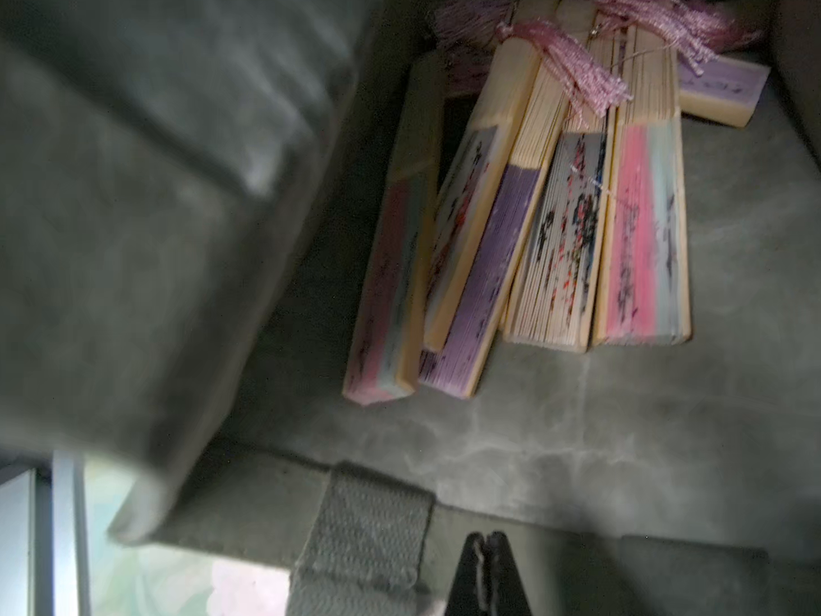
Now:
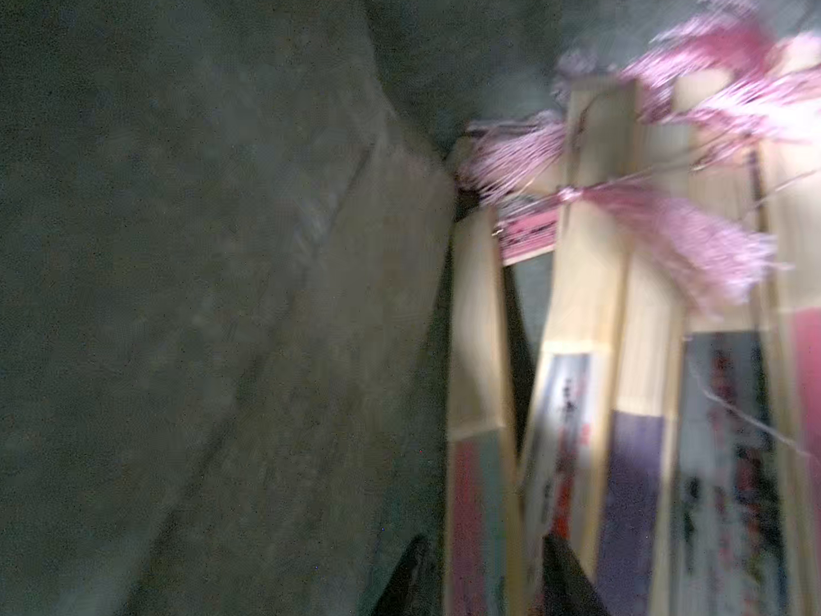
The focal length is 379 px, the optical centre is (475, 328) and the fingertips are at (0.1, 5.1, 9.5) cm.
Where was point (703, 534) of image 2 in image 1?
[550, 241]
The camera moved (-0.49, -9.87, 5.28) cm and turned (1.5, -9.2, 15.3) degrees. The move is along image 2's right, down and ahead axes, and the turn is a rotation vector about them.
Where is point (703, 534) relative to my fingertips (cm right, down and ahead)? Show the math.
Match in image 1: (550, 241)
Lens distortion: small
Corrected for the turn = (550, 241) rotated by (-1.5, 9.2, -15.3) degrees = (589, 222)
Disparity in y = 222 - 534 = -312 px
Pixels from centre = 222 - 328 = -106 px
Depth = (focal length * move down - pixels from centre * move ahead) / disparity = (379 * (-9.87) - (-106) * 5.28) / (-312) = (-3740.73 - (-559.68)) / (-312) = -3181.05 / (-312) = 10.2 cm
Right of the camera ~ 6.2 cm
Down from the camera ~ 5.2 cm
From the fingertips = (right, down, depth) - fingertips = (6.2, 5.2, 10.2) - (0.1, 5.1, 9.5) = (6.1, 0.1, 0.7) cm
Between the fingers? no
